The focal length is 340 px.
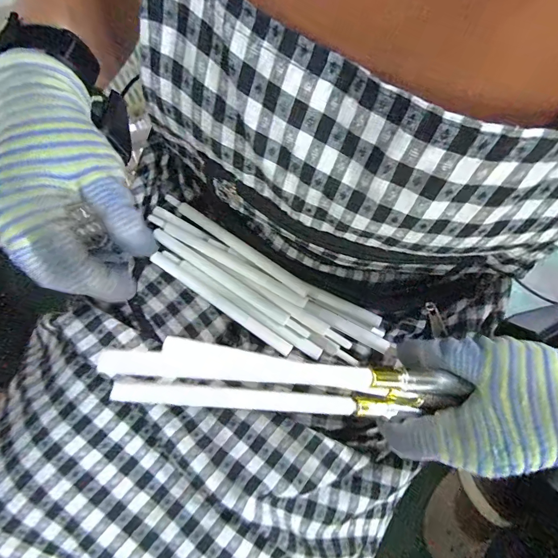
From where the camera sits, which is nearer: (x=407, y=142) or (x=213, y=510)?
(x=407, y=142)

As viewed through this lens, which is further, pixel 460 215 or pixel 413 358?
pixel 413 358

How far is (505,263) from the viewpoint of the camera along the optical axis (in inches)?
8.77

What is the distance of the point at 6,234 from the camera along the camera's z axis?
196mm

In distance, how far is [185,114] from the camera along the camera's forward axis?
193 mm

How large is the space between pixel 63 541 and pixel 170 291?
175 mm

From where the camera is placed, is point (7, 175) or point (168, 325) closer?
point (7, 175)

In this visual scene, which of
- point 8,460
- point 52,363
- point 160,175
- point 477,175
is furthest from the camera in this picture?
point 160,175

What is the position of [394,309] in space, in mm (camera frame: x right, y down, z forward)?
(96, 25, 284)

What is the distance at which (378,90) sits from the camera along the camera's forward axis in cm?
14.0

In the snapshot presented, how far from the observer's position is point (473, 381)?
19.8 centimetres

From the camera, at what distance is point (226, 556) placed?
0.714 feet

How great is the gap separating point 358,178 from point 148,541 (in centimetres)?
26.0

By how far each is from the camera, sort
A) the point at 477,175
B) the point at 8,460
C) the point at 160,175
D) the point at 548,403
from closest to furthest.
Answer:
the point at 477,175 < the point at 548,403 < the point at 8,460 < the point at 160,175

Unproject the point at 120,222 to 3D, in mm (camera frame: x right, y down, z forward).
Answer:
(-101, -35, 217)

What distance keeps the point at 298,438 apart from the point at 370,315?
0.104 metres

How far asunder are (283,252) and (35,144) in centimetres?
16.9

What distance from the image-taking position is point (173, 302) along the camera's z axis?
10.84 inches

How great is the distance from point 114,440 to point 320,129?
0.784ft

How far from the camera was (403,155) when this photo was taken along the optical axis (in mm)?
148

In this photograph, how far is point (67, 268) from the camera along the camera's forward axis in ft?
0.652

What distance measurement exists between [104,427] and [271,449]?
0.383ft

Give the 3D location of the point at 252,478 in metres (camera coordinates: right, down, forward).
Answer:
(-0.017, 0.127, 0.218)
